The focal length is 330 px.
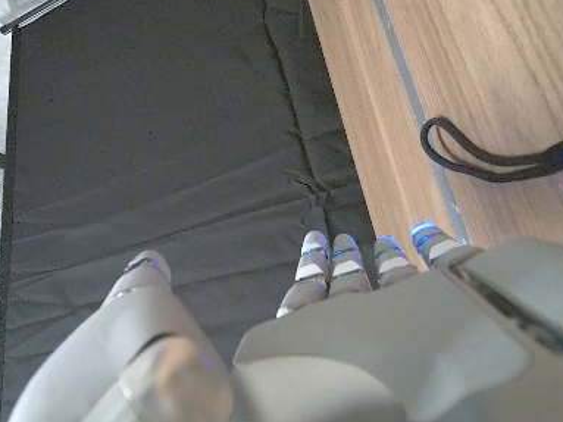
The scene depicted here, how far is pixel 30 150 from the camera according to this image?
31.81 inches

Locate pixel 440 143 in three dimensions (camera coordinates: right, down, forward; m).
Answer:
(0.110, -0.044, 0.239)

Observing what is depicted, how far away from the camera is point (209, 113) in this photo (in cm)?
72.1

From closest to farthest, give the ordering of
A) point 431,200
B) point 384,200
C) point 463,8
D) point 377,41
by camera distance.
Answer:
point 463,8 → point 431,200 → point 377,41 → point 384,200

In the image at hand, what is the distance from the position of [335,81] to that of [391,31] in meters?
0.26

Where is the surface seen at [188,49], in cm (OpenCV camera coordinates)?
(-22.7, -36.0, 77.2)

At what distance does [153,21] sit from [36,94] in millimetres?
389

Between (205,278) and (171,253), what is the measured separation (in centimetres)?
9.2

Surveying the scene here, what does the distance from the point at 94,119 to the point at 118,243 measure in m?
0.32

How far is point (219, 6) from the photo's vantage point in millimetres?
774

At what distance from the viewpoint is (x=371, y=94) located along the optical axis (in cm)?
36.9

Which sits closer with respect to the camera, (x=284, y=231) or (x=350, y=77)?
(x=350, y=77)

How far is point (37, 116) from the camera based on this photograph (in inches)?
32.85

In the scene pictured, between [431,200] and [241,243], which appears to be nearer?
[431,200]

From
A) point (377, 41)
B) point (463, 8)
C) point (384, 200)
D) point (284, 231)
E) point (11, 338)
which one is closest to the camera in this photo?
point (463, 8)

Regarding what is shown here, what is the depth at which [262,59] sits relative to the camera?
0.71 metres

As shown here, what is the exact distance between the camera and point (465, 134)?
0.21 meters

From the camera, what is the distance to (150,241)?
684mm

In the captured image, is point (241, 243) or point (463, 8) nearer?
point (463, 8)

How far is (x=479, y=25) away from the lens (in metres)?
0.17

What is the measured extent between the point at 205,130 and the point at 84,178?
32.5cm

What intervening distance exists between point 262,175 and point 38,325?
0.58m

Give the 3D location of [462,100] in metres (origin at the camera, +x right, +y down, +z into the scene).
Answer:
(0.107, -0.061, 0.205)
